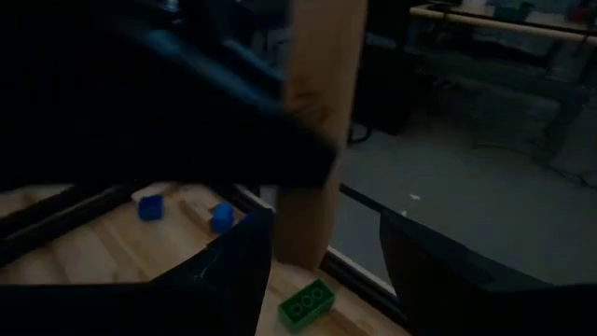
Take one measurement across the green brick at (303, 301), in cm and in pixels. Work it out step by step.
True span ≈ 3.5 cm
Edge pixels: (297, 292), (315, 318)
Span in the image = √((315 − 297)² + (318 − 292)²) = 32 px
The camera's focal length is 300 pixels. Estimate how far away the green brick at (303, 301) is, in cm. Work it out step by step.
Depth = focal length × true span ÷ span in the image = 300 × 3.5 ÷ 32 = 32.8 cm
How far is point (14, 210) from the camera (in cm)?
46.4
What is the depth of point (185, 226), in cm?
46.5
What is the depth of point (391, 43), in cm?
228.3
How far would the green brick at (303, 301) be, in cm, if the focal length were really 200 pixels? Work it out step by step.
Depth = focal length × true span ÷ span in the image = 200 × 3.5 ÷ 32 = 21.9 cm
